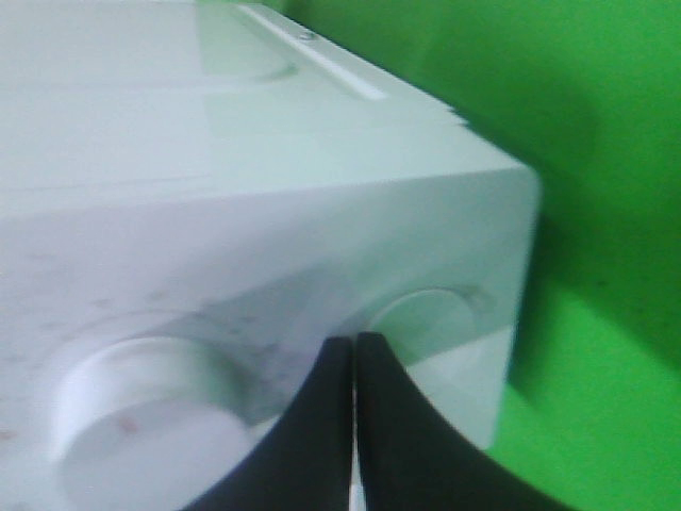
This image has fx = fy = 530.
### State how much farther from the camera the spot at x=518, y=92 is than the spot at x=56, y=267. Give it in inches.
2.2

### the depth at the spot at x=7, y=302? Give it in inches.
3.7

### What is the depth value of the spot at x=177, y=223? Give it in inches.
3.8

### Give me the range from the camera to the spot at x=451, y=450. Give it in inches.
3.0

### How far away does the spot at x=263, y=124 sit from the point where this was shot? Give it in inches.
5.3

